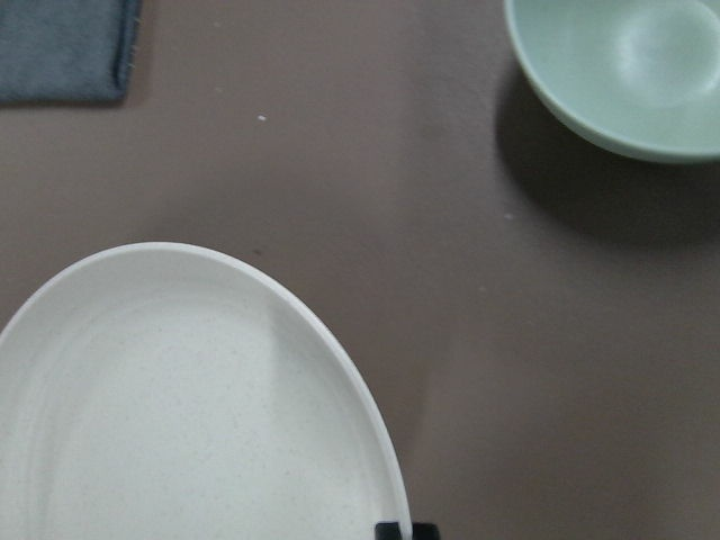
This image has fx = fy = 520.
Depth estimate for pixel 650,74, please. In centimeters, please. 24.0 centimeters.
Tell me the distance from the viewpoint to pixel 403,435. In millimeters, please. 260 millimeters.
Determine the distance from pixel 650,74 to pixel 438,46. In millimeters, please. 106 millimeters.
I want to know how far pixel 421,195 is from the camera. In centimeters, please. 27.4 centimeters.
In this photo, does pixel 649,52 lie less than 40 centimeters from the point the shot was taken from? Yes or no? Yes.
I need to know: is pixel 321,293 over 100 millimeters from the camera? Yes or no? Yes.
